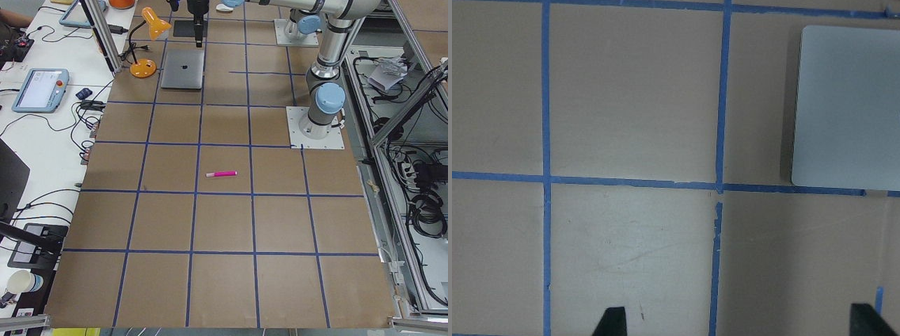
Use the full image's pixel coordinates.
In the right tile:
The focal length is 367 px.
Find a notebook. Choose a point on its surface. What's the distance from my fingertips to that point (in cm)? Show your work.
Where the fingertips would meet: at (735, 313), depth ≈ 16.0 cm
Notebook: at (876, 109), depth ≈ 49.9 cm
Ahead = object depth − fingertip depth = 49.9 − 16.0 = 33.9 cm
Right of the fingertips ≈ 21.8 cm
Down from the fingertips ≈ -15.5 cm
Total distance = √(ahead² + right² + down²) = √(33.9² + 21.8² + (-15.5)²) = 43.2 cm
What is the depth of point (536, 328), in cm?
54.1
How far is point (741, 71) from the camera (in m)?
0.503
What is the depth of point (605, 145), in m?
0.513
